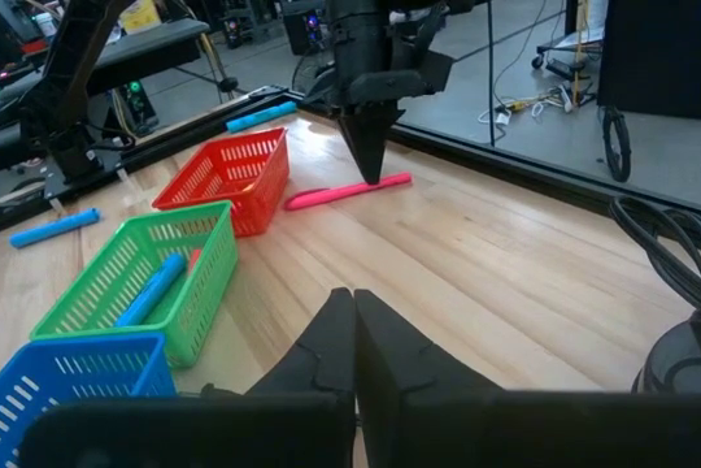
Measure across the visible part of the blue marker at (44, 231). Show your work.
True span ≈ 12.4 cm
Edges: (10, 243), (99, 213)
Span in the image = √((99 - 10)² + (243 - 213)²) = 94 px
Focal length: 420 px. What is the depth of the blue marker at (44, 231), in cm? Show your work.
Distance = focal length · true span / span in the image = 420 · 12.4 / 94 = 55.4 cm
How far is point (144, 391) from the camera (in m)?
0.227
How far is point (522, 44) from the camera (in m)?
3.415
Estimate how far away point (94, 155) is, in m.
0.674
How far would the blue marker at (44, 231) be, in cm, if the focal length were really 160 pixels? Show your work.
Distance = focal length · true span / span in the image = 160 · 12.4 / 94 = 21.1 cm
